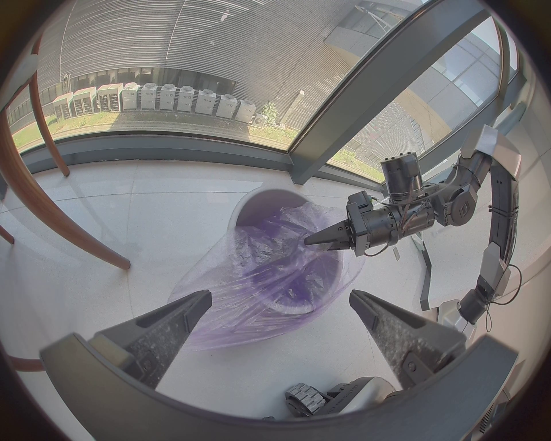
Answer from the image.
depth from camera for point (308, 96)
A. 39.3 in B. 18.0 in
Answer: B.
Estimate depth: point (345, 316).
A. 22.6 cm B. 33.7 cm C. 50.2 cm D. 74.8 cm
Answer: C.
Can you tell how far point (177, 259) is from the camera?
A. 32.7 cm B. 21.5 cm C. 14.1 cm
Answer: A.
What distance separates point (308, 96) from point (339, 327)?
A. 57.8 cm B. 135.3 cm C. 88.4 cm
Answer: C.
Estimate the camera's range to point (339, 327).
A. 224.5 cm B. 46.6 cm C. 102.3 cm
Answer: B.
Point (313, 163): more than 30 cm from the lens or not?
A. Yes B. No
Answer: A.
